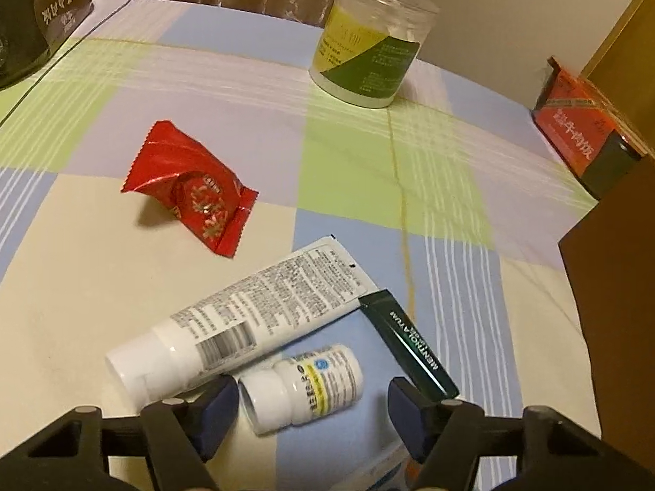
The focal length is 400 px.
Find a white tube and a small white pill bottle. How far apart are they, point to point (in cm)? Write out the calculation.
White tube: pixel (313, 287), depth: about 19.2 cm
Small white pill bottle: pixel (310, 386), depth: about 15.0 cm
Difference across the image: about 3.8 cm
Depth difference = 19.2 - 15.0 = 4.2 cm
Straight-line distance = sqrt(difference across the image^2 + depth difference^2) = sqrt(3.8^2 + 4.2^2) = 5.7 cm
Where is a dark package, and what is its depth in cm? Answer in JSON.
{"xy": [598, 145], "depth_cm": 33.4}
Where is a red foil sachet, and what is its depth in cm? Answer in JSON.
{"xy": [173, 169], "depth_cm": 17.3}
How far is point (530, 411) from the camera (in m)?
0.089
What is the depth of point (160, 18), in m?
0.303
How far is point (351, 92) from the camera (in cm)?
29.3
